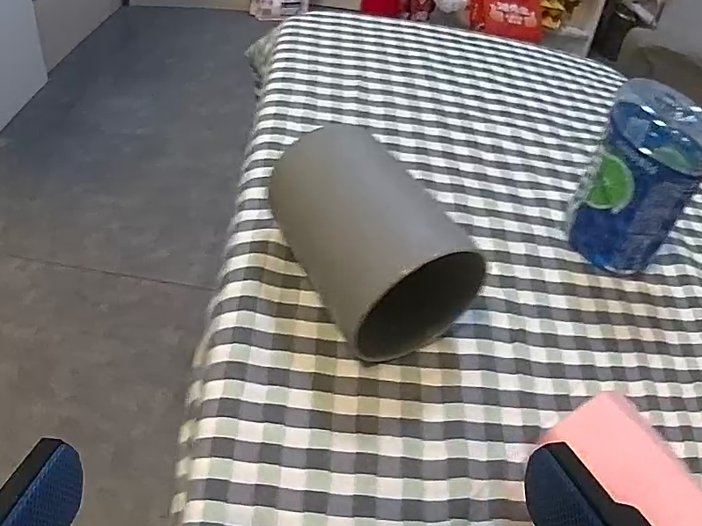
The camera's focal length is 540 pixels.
Reading the scene left to right like a line of text, which comes first, the blue plastic bottle at (644, 178) or the grey cup?
Answer:
the grey cup
If a tool must reach the grey cup from the side facing the blue plastic bottle at (644, 178), is that right or left, from the camera's view?
Answer:
right
